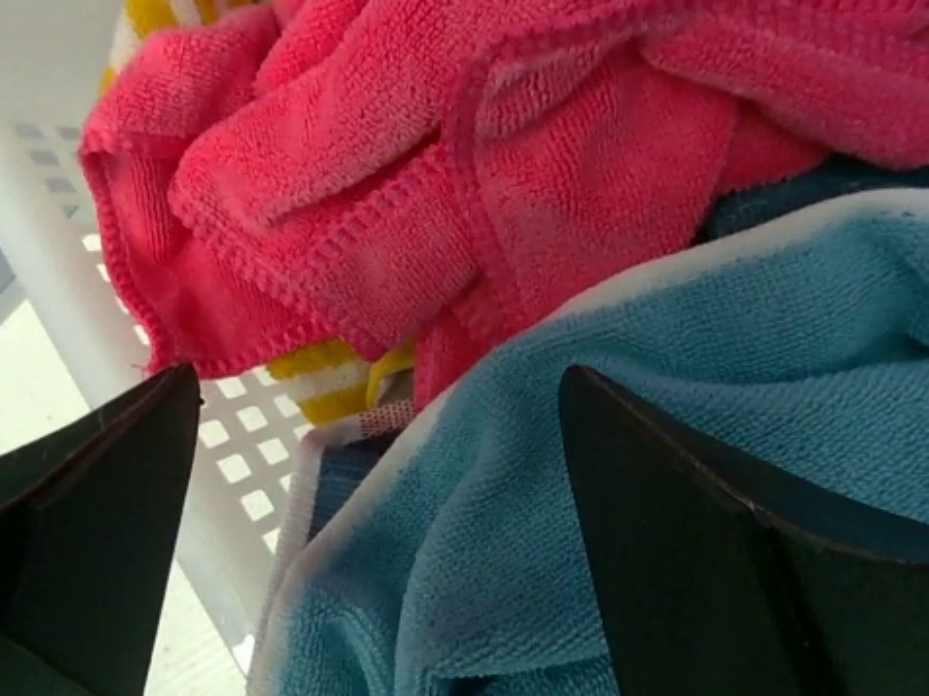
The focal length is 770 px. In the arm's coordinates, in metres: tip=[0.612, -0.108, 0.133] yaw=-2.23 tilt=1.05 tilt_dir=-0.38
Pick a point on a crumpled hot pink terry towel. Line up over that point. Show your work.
Crumpled hot pink terry towel: pixel (525, 69)
Spot straight below the gripper: (432, 384)
Error right in the picture ≈ 0.036 m
Error up in the picture ≈ 0.050 m
Picture right, in the arm's axes = (cos(yaw), sin(yaw)) = (cos(-2.23), sin(-2.23)) = (-0.612, -0.790)
Picture up, in the arm's axes = (-sin(yaw), cos(yaw)) = (0.790, -0.612)
Move = error right · picture right + error up · picture up = 0.036 · (-0.612, -0.790) + 0.050 · (0.790, -0.612) = (0.017, -0.059) m
New position = tip + move = (0.612, -0.108) + (0.017, -0.059) = (0.629, -0.167) m
Distance to move = √(0.017² + (-0.059)²) = 0.061 m
Lined up before moving (within 0.02 m)? 0.061 ≥ 0.02, so no
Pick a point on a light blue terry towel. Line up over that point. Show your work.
Light blue terry towel: pixel (797, 370)
Spot straight below the gripper: (432, 384)
Error right in the picture ≈ 0.075 m
Error up in the picture ≈ 0.003 m
Picture right, in the arm's axes = (cos(yaw), sin(yaw)) = (cos(-2.23), sin(-2.23)) = (-0.612, -0.790)
Picture up, in the arm's axes = (-sin(yaw), cos(yaw)) = (0.790, -0.612)
Move = error right · picture right + error up · picture up = 0.075 · (-0.612, -0.790) + 0.003 · (0.790, -0.612) = (-0.044, -0.061) m
New position = tip + move = (0.612, -0.108) + (-0.044, -0.061) = (0.568, -0.169) m
Distance to move = √((-0.044)² + (-0.061)²) = 0.075 m
Lined up before moving (within 0.02 m)? 0.075 ≥ 0.02, so no
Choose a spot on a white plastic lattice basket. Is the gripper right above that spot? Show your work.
White plastic lattice basket: pixel (20, 30)
Spot straight below the gripper: (432, 384)
Error right in the picture ≈ -0.114 m
Error up in the picture ≈ 0.099 m
Picture right, in the arm's axes = (cos(yaw), sin(yaw)) = (cos(-2.23), sin(-2.23)) = (-0.612, -0.790)
Picture up, in the arm's axes = (-sin(yaw), cos(yaw)) = (0.790, -0.612)
Move = error right · picture right + error up · picture up = -0.114 · (-0.612, -0.790) + 0.099 · (0.790, -0.612) = (0.148, 0.029) m
New position = tip + move = (0.612, -0.108) + (0.148, 0.029) = (0.760, -0.079) m
Distance to move = √(0.148² + 0.029²) = 0.151 m
Lined up (within 0.02 m)? 0.151 ≥ 0.02, so no
